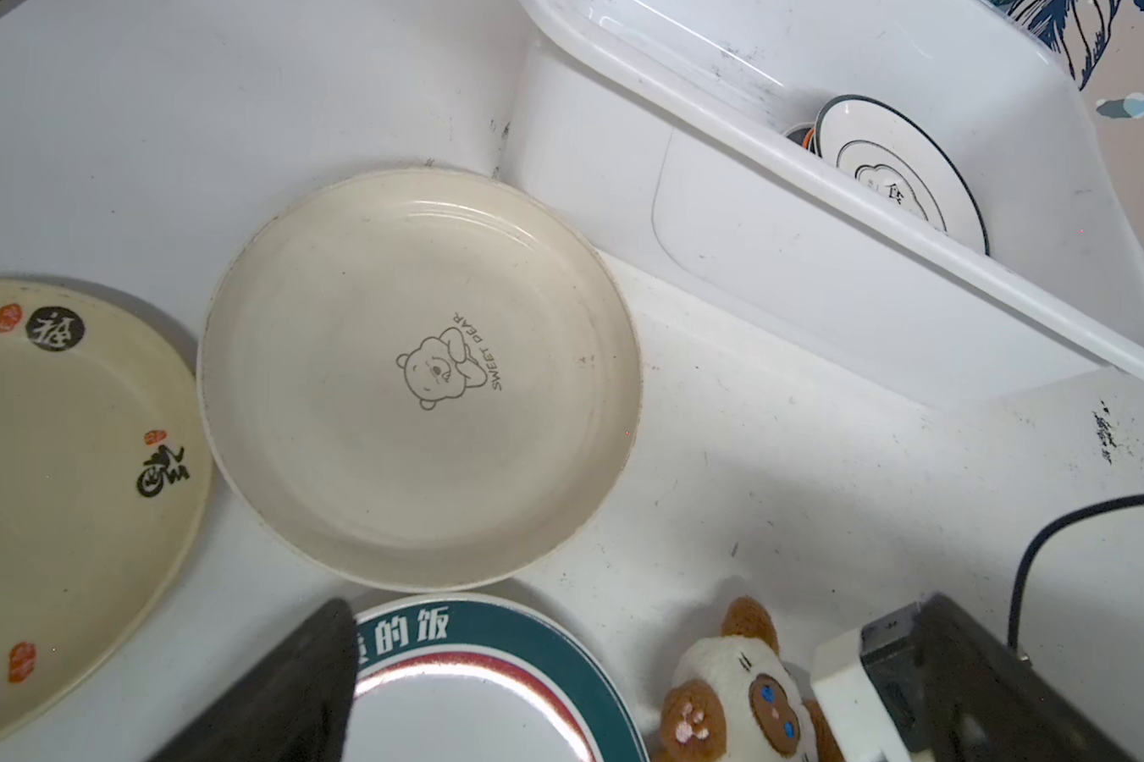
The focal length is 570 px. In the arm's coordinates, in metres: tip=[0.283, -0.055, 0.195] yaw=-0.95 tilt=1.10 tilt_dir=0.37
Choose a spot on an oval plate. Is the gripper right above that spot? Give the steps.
Oval plate: at (0, 506)
Where the gripper would land: (435, 668)
Error right in the picture ≈ -0.155 m
Error up in the picture ≈ 0.044 m
Picture right, in the arm's axes = (cos(yaw), sin(yaw)) = (cos(-0.95), sin(-0.95)) = (0.582, -0.813)
Picture up, in the arm's axes = (-sin(yaw), cos(yaw)) = (0.813, 0.582)
Move = error right × picture right + error up × picture up = -0.155 × (0.582, -0.813) + 0.044 × (0.813, 0.582) = (-0.054, 0.152) m
Target = tip + move = (0.283, -0.055) + (-0.054, 0.152) = (0.229, 0.097) m
Distance to move = √((-0.054)² + 0.152²) = 0.161 m
Lined up (within 0.02 m)? 0.161 ≥ 0.02, so no
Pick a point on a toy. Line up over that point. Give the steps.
Toy: at (748, 718)
Where the gripper would land: (435, 668)
Error right in the picture ≈ 0.127 m
Error up in the picture ≈ -0.017 m
Picture right, in the arm's axes = (cos(yaw), sin(yaw)) = (cos(-0.95), sin(-0.95)) = (0.582, -0.813)
Picture up, in the arm's axes = (-sin(yaw), cos(yaw)) = (0.813, 0.582)
Move = error right × picture right + error up × picture up = 0.127 × (0.582, -0.813) + (-0.017) × (0.813, 0.582) = (0.060, -0.113) m
Target = tip + move = (0.283, -0.055) + (0.060, -0.113) = (0.343, -0.168) m
Distance to move = √(0.060² + (-0.113)²) = 0.128 m
Lined up already (within 0.02 m)? 0.128 ≥ 0.02, so no
